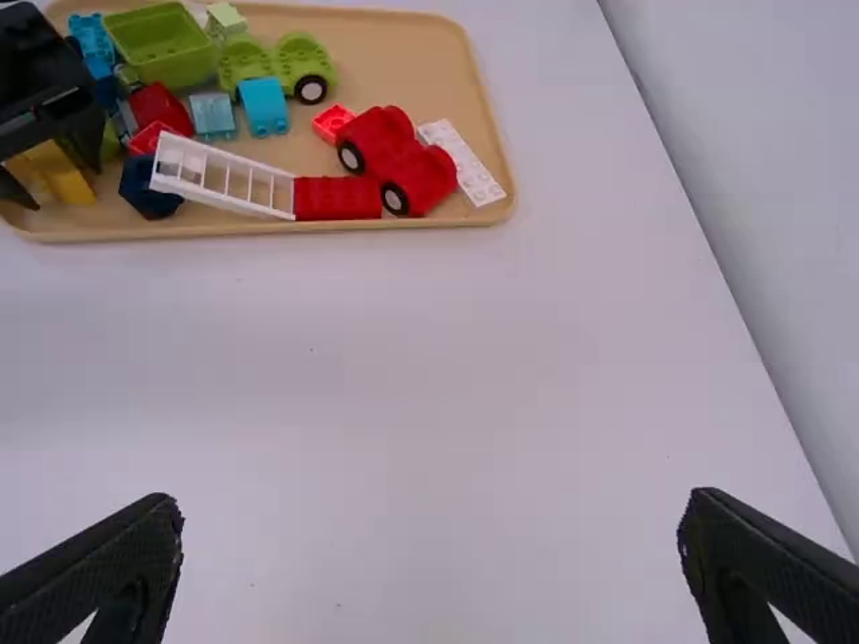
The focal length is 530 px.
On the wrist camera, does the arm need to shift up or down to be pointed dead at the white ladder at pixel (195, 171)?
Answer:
up
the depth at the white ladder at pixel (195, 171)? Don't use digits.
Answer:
fifteen inches
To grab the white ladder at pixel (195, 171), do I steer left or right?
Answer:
left
